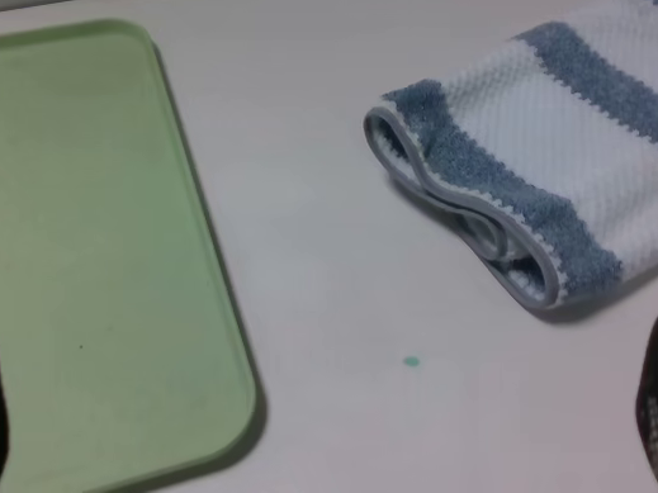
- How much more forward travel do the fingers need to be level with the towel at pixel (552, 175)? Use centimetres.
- That'd be 34.5 cm.
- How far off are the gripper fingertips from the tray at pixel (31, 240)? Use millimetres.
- Estimated at 389 mm.
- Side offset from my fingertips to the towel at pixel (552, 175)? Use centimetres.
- 16.1 cm right, approximately.
